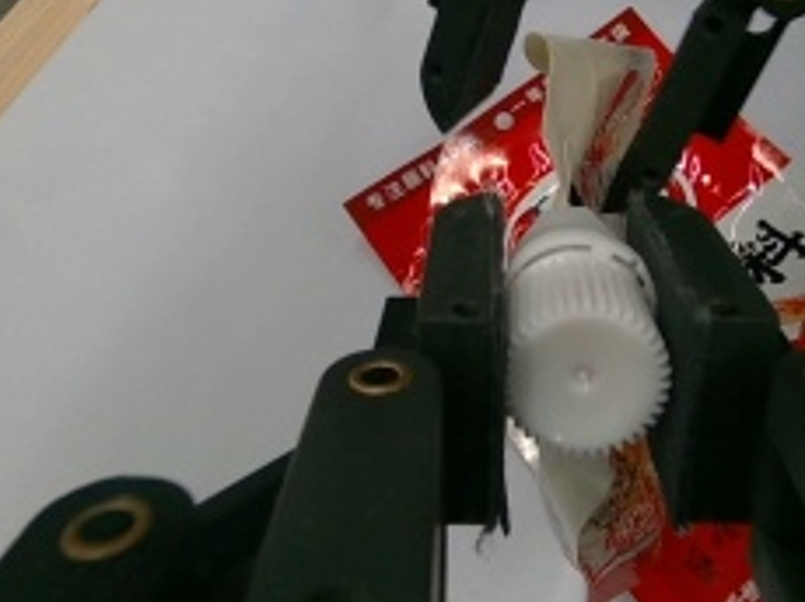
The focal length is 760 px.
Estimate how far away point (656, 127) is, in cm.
14.1
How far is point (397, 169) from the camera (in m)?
0.328
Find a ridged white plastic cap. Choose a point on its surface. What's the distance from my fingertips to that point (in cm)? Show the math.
Where the fingertips would meet: at (551, 263), depth: about 11.4 cm
Ridged white plastic cap: at (586, 351), depth: about 8.3 cm
Ahead = object depth - fingertip depth = 8.3 - 11.4 = -3.1 cm
Right of the fingertips: about 0.1 cm
Down from the fingertips: about 0.8 cm
Total distance = sqrt(ahead^2 + right^2 + down^2) = sqrt((-3.1)^2 + 0.1^2 + 0.8^2) = 3.2 cm
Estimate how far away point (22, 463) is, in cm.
30.2
